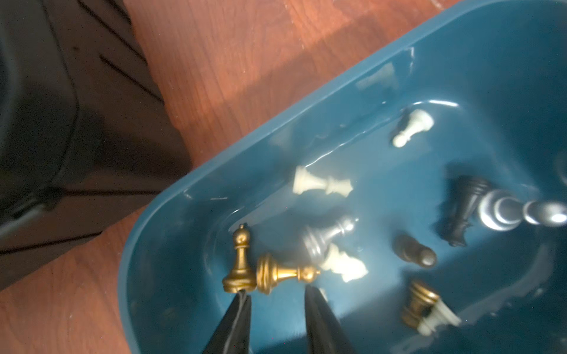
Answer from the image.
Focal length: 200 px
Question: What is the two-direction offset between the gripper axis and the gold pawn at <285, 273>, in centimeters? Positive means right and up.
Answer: (0.4, -2.9)

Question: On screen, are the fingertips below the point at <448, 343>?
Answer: no

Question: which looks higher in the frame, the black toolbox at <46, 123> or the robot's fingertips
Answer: the black toolbox at <46, 123>

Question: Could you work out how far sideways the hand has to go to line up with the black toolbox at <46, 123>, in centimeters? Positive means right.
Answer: -7.3

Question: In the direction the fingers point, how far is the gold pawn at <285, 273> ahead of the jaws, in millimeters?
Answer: 33

